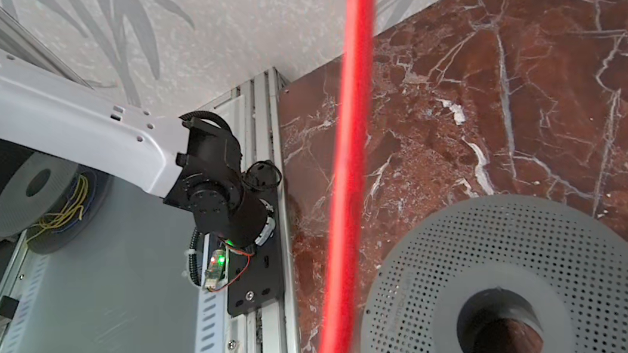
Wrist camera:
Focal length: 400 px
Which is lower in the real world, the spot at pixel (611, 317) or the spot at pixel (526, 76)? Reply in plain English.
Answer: It's the spot at pixel (526, 76).
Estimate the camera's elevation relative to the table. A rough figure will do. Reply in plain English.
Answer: The camera is at 36 centimeters.
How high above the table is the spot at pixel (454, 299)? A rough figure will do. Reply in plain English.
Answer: It's 7 centimeters up.
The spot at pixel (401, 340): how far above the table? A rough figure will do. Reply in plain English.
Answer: Its height is 7 centimeters.
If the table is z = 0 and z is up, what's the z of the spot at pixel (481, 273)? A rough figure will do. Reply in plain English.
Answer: Its height is 7 centimeters.
